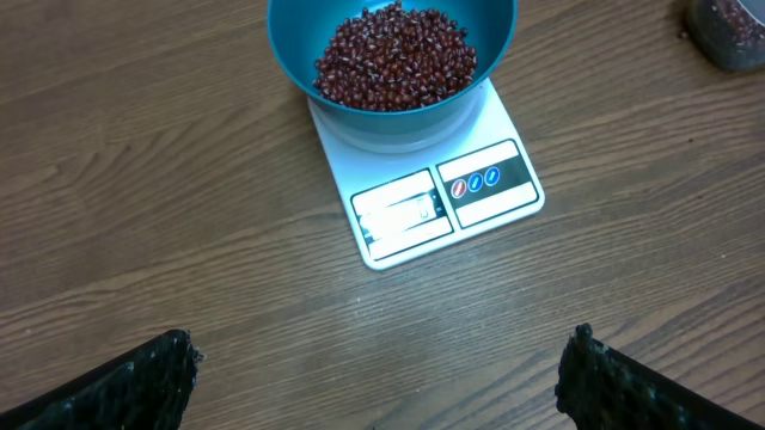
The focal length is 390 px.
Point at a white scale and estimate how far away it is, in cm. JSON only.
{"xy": [436, 192], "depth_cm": 30.8}
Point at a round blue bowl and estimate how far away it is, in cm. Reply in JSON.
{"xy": [304, 19], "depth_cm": 29.6}
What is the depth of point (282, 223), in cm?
32.9
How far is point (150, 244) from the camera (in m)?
0.331
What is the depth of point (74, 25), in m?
0.403
